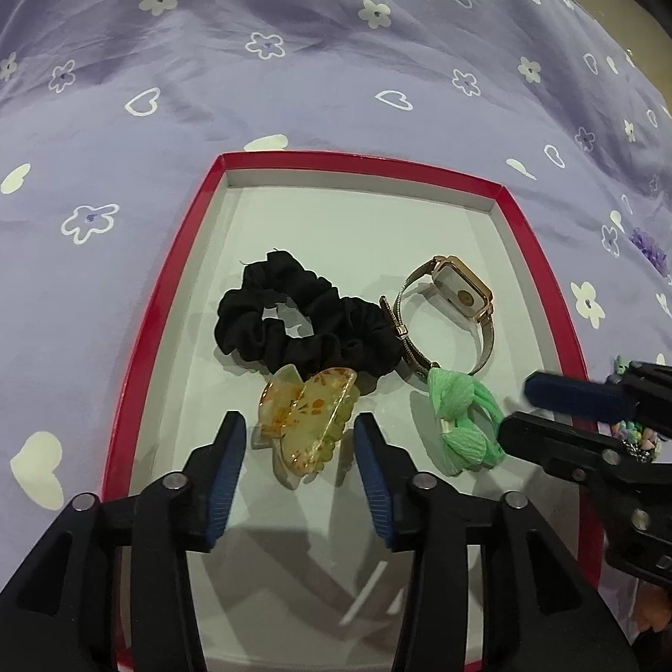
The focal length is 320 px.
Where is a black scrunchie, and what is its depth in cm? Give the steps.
Position in the image: (352, 332)
Opposite edges: (233, 289), (379, 376)
Apparent size = √((379 − 233)² + (376 − 289)²) = 170 px
True size ≈ 7.5 cm
Distance = focal length × true size / apparent size = 320 × 7.5 / 170 = 14.1 cm
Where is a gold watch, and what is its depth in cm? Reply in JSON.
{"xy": [458, 285], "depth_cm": 15.0}
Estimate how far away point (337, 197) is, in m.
0.20
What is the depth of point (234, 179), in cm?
20.1
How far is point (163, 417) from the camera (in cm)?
12.9
